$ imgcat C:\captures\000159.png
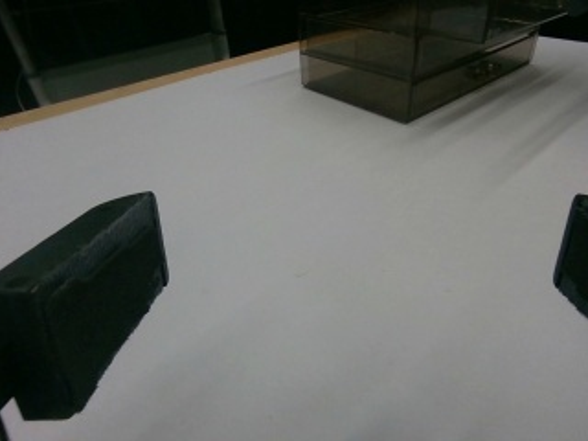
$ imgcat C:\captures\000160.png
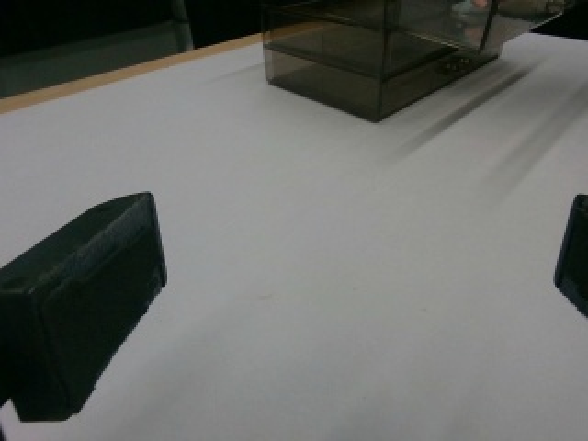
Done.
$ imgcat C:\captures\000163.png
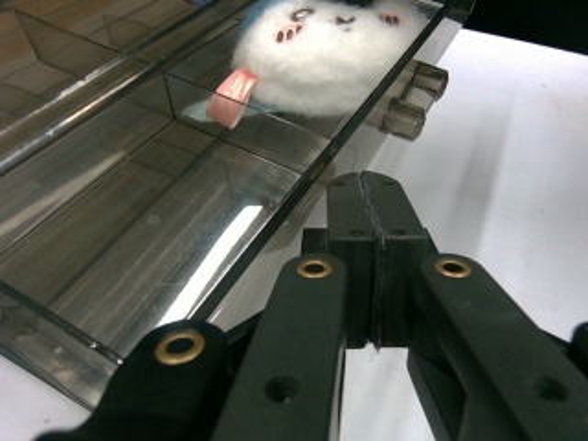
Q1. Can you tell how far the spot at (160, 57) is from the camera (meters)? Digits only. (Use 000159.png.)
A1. 1.781

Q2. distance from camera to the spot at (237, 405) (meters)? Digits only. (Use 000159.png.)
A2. 0.147

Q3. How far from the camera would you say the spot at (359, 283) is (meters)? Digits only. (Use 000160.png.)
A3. 0.185

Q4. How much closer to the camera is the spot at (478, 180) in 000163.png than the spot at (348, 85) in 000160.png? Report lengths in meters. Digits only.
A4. 0.099

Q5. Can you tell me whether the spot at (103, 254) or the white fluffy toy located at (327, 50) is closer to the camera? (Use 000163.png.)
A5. white fluffy toy located at (327, 50)

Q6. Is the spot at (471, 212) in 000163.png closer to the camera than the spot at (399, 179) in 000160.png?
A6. yes

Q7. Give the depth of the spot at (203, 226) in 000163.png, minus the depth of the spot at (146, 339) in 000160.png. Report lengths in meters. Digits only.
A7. 0.026

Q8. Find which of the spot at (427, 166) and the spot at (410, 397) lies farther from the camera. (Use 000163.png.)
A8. spot at (427, 166)

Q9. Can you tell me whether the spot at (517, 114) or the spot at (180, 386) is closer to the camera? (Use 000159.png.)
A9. spot at (180, 386)

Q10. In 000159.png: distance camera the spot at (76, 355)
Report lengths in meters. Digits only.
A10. 0.064

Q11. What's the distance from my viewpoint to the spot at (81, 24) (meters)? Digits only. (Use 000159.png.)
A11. 1.609

